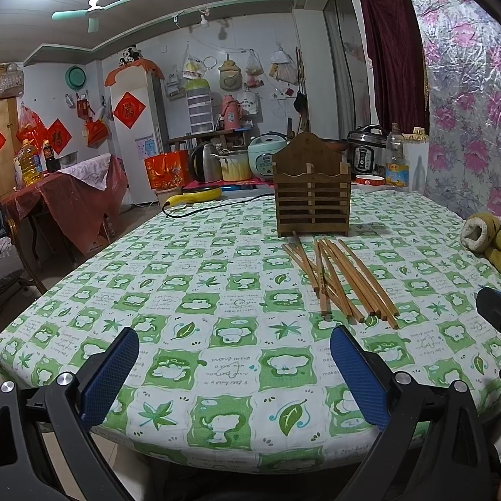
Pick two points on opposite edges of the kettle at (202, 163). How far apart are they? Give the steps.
Real size ~ 15.8 cm
Endpoints: (188, 166), (218, 160)
Size in pixels = sqrt((218 - 188)**2 + (166 - 160)**2) = 31 px
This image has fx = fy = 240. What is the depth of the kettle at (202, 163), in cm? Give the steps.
Distance = focal length * real size / size in pixels = 240 * 15.8 / 31 = 122.3 cm
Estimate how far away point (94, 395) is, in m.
0.06
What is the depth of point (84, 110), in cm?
206.3
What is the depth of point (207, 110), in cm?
198.6
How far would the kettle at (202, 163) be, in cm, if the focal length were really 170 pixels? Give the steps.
Distance = focal length * real size / size in pixels = 170 * 15.8 / 31 = 86.6 cm
